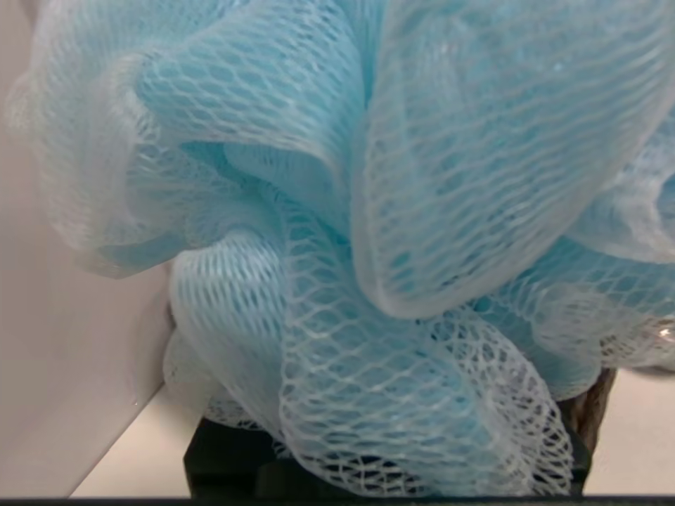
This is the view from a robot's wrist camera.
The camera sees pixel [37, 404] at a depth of 32.3cm.
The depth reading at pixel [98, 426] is 36.5cm.
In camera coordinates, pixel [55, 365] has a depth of 33.0cm.
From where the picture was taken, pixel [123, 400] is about 38.2cm away.
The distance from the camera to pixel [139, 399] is 39.8cm.
